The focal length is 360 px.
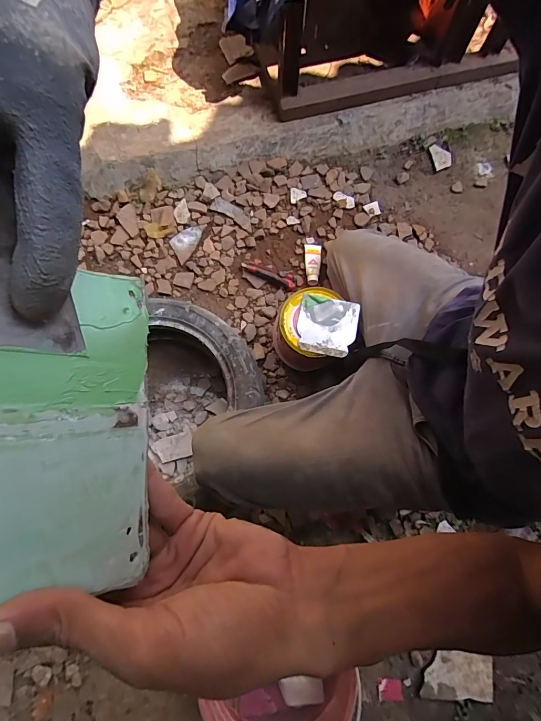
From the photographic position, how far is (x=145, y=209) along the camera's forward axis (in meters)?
0.958

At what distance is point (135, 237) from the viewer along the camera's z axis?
935mm

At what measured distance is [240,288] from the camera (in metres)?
0.922

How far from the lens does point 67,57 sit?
0.131m

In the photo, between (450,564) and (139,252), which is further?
(139,252)

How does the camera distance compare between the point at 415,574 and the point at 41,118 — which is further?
the point at 415,574

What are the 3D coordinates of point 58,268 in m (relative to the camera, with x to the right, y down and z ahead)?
(-0.090, -0.039, 0.153)

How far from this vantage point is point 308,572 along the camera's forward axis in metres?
0.195

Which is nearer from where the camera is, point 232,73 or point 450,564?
point 450,564

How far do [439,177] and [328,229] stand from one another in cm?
35.8

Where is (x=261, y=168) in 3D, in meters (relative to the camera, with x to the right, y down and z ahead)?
(-0.025, -0.525, 0.980)

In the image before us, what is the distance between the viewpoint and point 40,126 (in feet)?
0.436

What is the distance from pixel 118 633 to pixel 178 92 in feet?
4.050

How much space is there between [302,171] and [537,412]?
93.3cm

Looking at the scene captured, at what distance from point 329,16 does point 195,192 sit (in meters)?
0.601

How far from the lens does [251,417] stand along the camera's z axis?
58.8 cm

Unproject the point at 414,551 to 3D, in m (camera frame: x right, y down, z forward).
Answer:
(0.103, 0.136, 0.257)

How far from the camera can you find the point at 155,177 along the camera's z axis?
3.078 feet

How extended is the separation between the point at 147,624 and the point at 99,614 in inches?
0.82

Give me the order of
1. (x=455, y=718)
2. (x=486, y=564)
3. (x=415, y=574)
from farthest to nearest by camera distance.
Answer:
(x=455, y=718) → (x=486, y=564) → (x=415, y=574)

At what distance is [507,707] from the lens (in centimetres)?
62.1

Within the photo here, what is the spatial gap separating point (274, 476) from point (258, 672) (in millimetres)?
374

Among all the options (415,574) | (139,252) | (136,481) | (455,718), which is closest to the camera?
(136,481)
